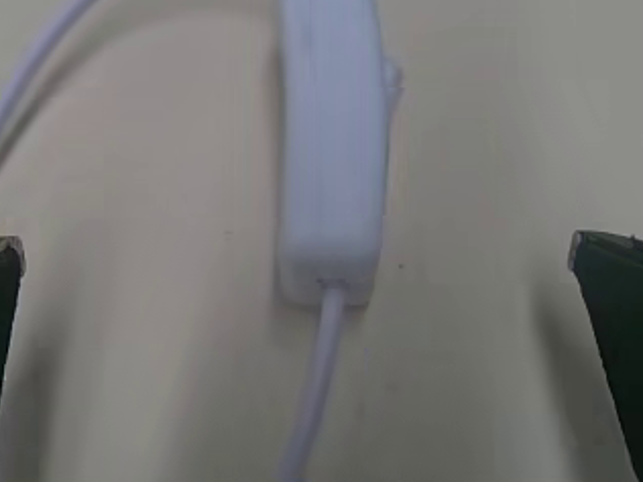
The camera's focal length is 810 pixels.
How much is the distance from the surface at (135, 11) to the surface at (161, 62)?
0.6 inches

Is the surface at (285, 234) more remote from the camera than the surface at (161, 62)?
no

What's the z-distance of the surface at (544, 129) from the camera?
5.6 inches

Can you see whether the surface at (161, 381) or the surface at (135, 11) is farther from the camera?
the surface at (135, 11)

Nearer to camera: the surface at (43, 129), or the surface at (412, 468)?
the surface at (412, 468)

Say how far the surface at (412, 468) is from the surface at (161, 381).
1.6 inches

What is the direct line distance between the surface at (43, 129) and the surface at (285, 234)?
2.6 inches

